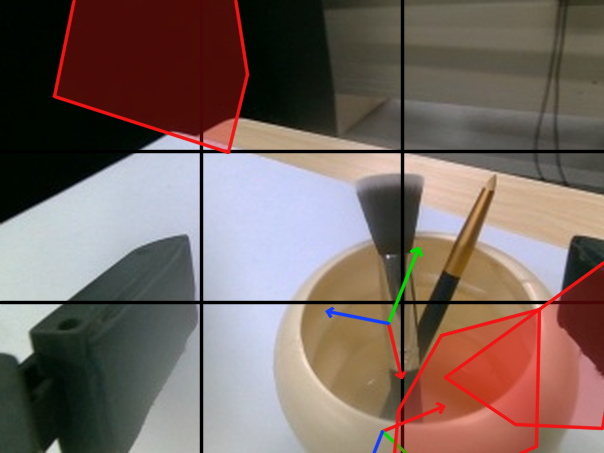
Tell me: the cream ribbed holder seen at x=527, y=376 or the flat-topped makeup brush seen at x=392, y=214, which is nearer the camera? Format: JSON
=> {"value": "cream ribbed holder"}
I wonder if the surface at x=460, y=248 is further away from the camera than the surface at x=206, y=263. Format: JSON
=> {"value": false}
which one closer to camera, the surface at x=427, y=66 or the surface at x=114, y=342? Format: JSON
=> {"value": "surface at x=114, y=342"}
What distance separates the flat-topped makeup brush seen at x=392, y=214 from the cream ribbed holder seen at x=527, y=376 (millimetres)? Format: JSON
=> {"value_mm": 69}
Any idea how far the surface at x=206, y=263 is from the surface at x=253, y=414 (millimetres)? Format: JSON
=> {"value_mm": 148}
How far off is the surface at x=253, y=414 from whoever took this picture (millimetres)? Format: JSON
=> {"value_mm": 232}
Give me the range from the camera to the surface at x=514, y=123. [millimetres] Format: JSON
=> {"value_mm": 1661}
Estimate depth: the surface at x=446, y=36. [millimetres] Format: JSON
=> {"value_mm": 1352}
